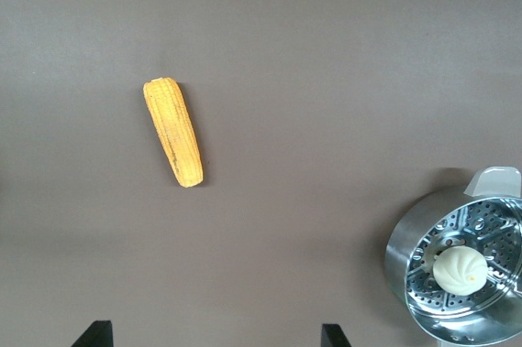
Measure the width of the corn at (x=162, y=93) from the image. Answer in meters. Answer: I'd put it at 0.047 m.
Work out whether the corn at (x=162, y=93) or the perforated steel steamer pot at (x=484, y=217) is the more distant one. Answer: The perforated steel steamer pot is further.
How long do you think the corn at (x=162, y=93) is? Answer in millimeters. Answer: Around 152 mm, longest side.
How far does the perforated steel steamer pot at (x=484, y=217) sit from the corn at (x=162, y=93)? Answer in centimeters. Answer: ~52.6 cm
